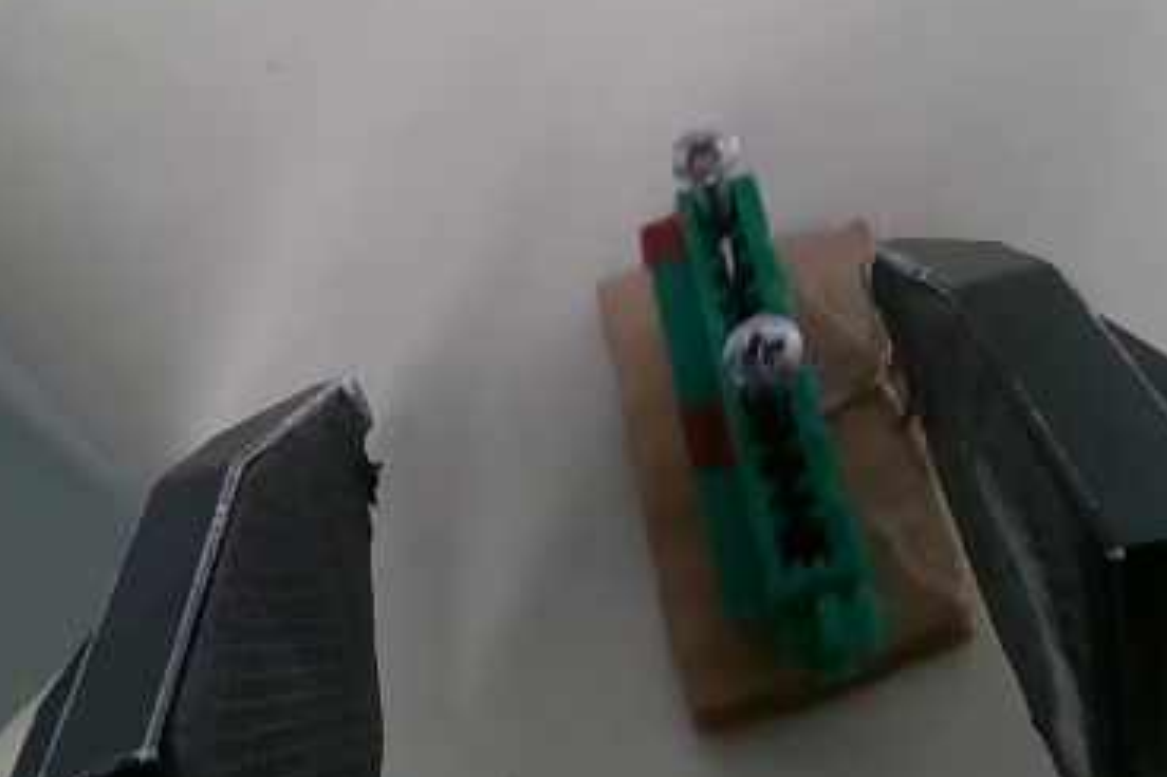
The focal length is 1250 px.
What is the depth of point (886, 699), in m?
0.102
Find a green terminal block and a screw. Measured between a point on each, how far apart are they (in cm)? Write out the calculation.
Green terminal block: at (762, 455), depth ≈ 10.1 cm
Screw: at (762, 347), depth ≈ 10.4 cm
Gap across the image ≈ 0.9 cm
Depth gap = 10.4 − 10.1 = 0.3 cm
Distance = √(gap across the image² + depth gap²) = √(0.9² + 0.3²) = 0.9 cm
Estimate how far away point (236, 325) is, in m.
0.137
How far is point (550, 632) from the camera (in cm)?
10.8
